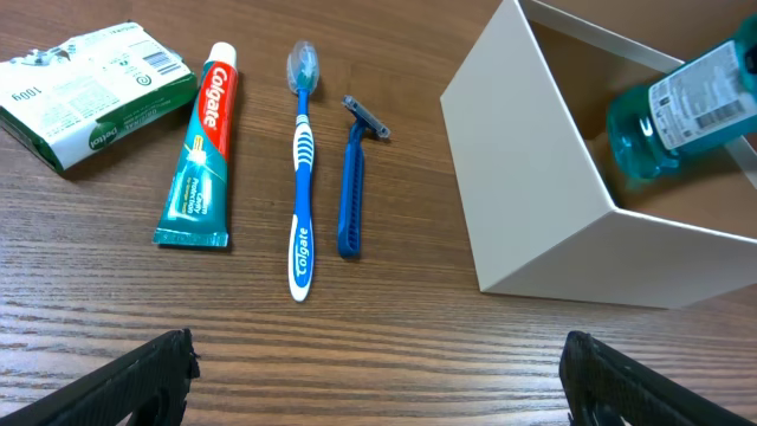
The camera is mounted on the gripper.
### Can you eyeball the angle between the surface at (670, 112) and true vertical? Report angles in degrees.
4°

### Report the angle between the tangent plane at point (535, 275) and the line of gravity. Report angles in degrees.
0°

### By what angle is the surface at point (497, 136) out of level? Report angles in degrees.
89°

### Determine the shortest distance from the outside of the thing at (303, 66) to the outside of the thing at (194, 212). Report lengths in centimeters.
3cm

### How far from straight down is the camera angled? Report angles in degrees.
39°

